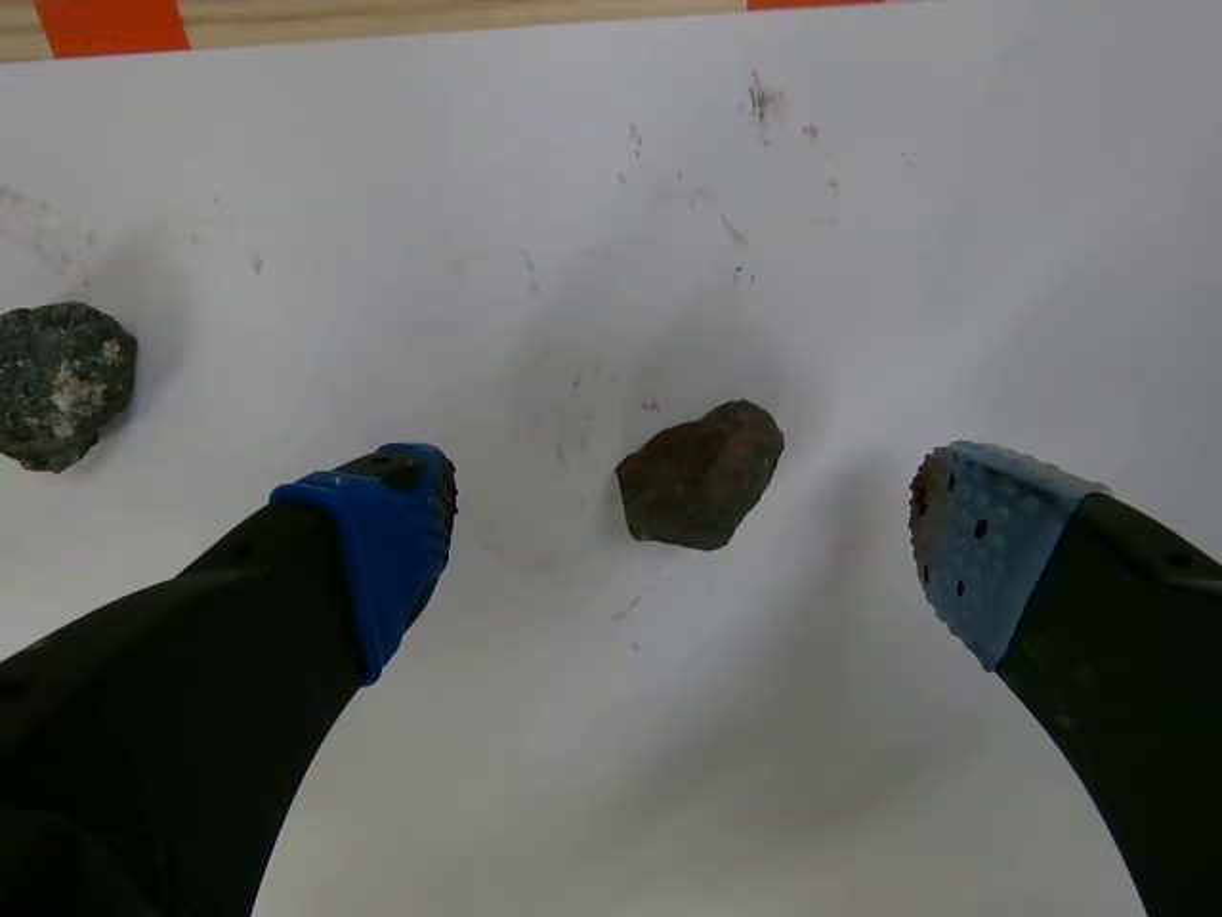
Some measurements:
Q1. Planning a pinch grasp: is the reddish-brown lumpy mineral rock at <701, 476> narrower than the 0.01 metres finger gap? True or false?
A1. false

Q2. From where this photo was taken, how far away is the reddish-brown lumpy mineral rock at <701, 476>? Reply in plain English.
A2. The reddish-brown lumpy mineral rock at <701, 476> sits about 0.117 metres away.

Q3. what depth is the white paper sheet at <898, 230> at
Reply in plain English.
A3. 0.120 metres from the camera.

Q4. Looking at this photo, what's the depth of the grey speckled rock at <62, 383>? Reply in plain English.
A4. 0.110 metres, roughly.

